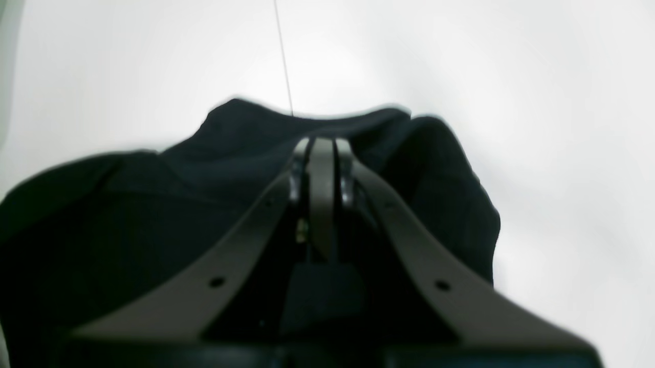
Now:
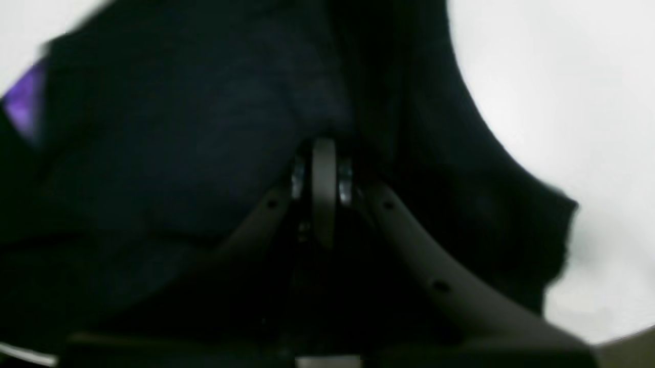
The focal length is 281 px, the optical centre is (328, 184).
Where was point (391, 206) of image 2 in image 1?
on the gripper
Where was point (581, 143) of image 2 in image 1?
out of view
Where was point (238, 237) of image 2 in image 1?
on the gripper
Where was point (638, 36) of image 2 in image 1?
[599, 317]
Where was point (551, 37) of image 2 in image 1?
[548, 305]
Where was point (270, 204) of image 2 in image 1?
on the gripper
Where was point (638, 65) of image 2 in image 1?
[600, 334]
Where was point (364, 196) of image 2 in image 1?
on the gripper
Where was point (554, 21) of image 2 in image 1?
[550, 297]
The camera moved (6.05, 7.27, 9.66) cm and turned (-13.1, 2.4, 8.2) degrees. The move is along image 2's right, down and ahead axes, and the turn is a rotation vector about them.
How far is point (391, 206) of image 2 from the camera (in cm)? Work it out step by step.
Same point in image 1: it moves with the camera, so can't triangulate
Depth ~ 8.3 cm
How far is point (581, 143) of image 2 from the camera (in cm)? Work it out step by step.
Same point in image 1: out of view, so can't triangulate
Depth ~ 11.2 cm
